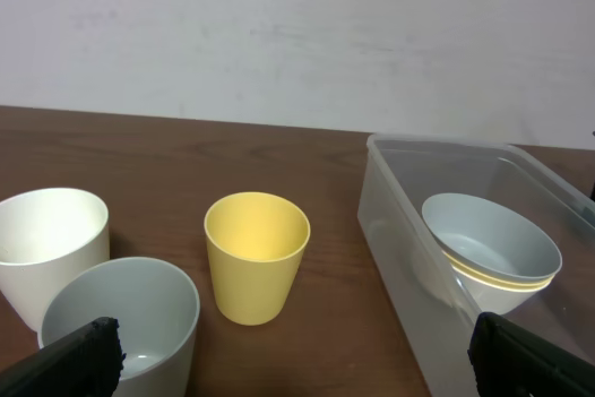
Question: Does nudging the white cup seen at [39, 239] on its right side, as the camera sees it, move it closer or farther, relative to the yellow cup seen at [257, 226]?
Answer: farther

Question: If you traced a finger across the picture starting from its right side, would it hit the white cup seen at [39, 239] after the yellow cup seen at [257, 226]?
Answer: yes

